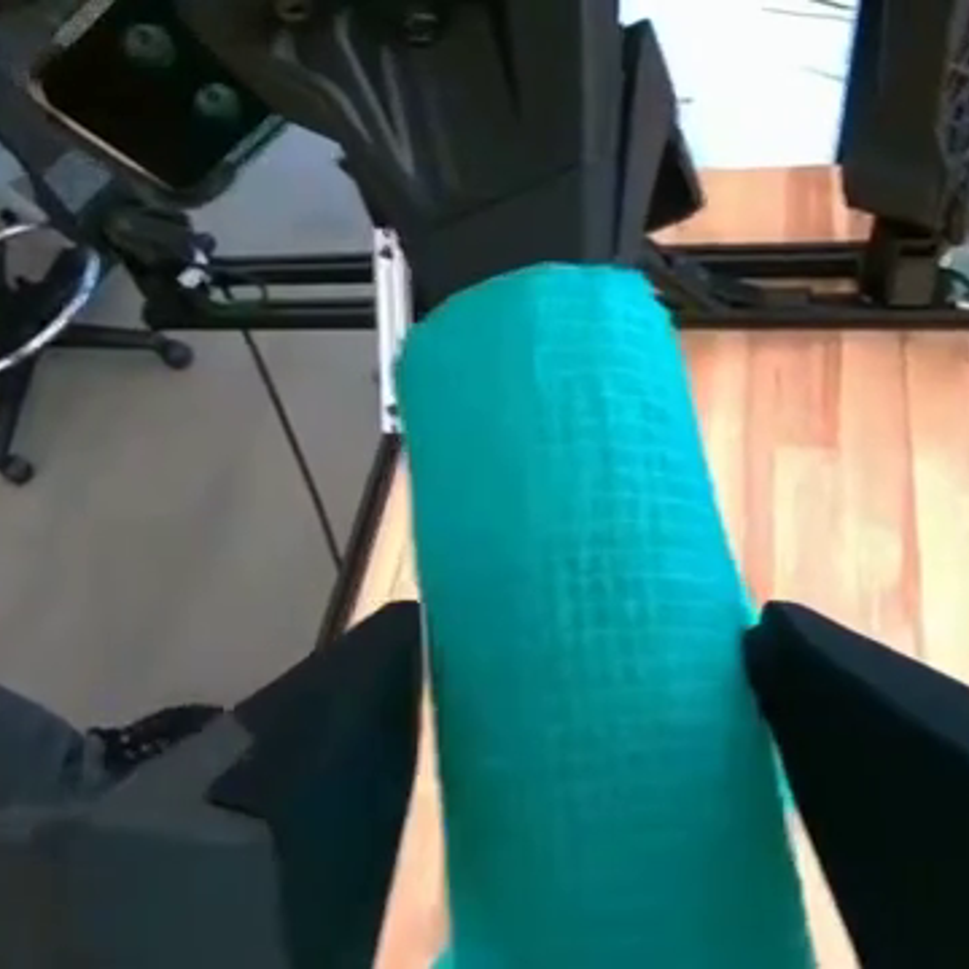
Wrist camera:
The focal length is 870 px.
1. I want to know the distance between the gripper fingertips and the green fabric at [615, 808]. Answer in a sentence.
The green fabric at [615, 808] lies roughly 1.1 inches from the fingertips.
